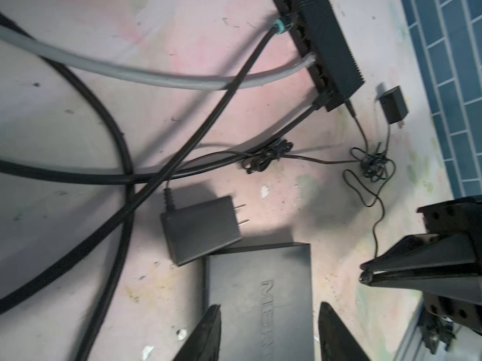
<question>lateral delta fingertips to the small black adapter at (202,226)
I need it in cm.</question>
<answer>4.6cm left</answer>
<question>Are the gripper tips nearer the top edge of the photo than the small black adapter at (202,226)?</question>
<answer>no</answer>
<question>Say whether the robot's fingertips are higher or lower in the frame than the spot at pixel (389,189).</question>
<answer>lower</answer>
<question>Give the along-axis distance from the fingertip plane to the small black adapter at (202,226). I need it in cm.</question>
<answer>6.4cm</answer>
